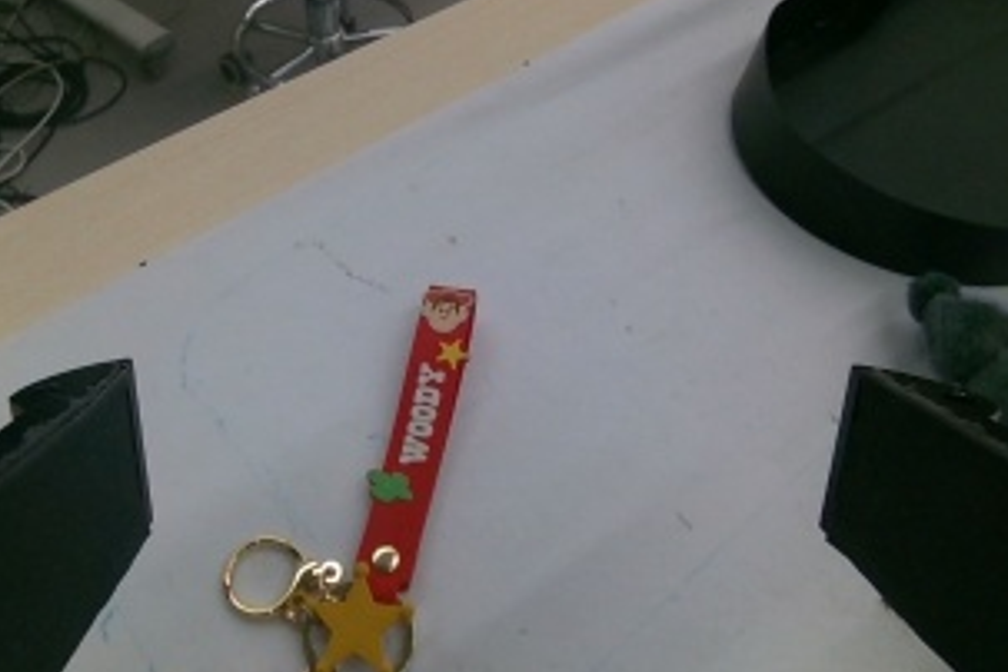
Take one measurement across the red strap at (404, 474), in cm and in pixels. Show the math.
Real span ≈ 10.2 cm
Edge pixels: (373, 595), (451, 292)
Span in pixels = √((451 - 373)² + (595 - 292)²) = 313 px
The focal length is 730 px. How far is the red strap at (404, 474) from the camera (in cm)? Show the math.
Depth = focal length × real span / span in pixels = 730 × 10.2 / 313 = 23.8 cm
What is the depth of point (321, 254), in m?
0.276
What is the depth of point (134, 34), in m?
1.344
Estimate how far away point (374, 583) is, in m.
0.200
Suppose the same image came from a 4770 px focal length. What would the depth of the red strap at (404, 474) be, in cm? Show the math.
Depth = focal length × real span / span in pixels = 4770 × 10.2 / 313 = 155.4 cm
